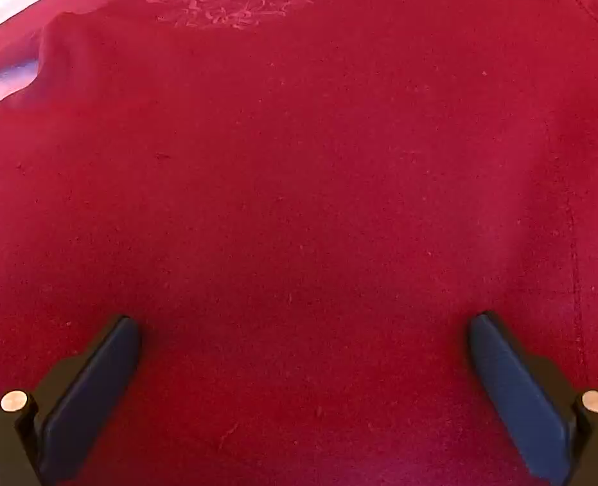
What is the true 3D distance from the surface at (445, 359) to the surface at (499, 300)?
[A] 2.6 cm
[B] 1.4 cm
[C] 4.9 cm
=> [A] 2.6 cm
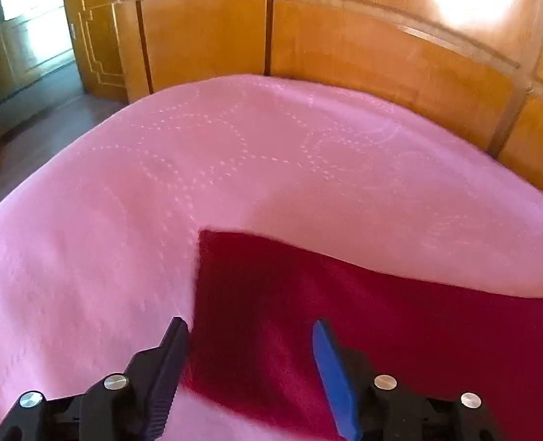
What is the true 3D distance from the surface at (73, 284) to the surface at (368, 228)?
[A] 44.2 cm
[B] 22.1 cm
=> [B] 22.1 cm
